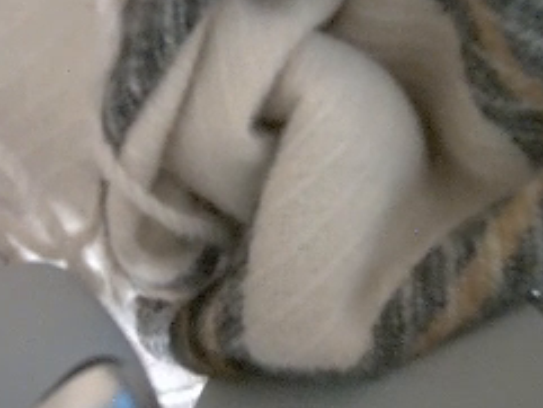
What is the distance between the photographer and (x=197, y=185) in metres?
0.08

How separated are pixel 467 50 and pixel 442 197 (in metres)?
0.02

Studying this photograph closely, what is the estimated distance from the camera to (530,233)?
0.252ft

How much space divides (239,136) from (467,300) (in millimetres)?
40

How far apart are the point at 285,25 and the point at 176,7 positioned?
0.056ft

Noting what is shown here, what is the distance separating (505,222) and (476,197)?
0.035 feet

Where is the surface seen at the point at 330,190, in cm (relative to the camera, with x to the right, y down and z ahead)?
(0.8, -0.2, 7.7)

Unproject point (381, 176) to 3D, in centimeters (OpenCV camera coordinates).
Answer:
(1.7, -0.4, 8.0)

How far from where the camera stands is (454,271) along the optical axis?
0.08 m

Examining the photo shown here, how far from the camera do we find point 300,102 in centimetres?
7.6

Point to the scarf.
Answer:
(408, 98)

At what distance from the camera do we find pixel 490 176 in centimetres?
9.1

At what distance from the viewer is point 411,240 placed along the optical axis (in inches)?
3.22

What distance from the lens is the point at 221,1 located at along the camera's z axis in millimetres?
73

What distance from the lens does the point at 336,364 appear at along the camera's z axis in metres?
0.08
